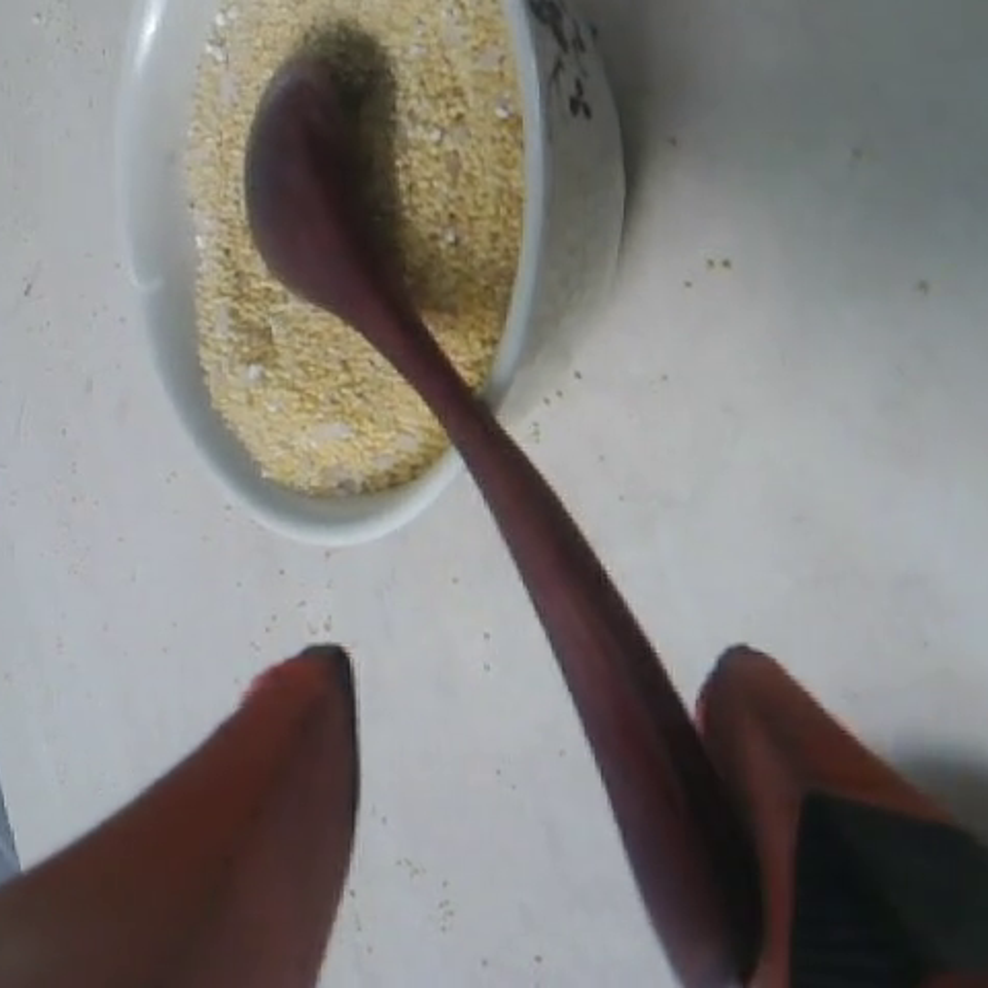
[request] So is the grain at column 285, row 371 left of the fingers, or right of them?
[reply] left
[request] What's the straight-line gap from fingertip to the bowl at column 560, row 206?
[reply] around 7.0 cm
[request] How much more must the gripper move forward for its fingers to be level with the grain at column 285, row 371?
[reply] around 8.8 cm
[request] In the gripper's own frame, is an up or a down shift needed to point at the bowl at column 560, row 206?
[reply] up
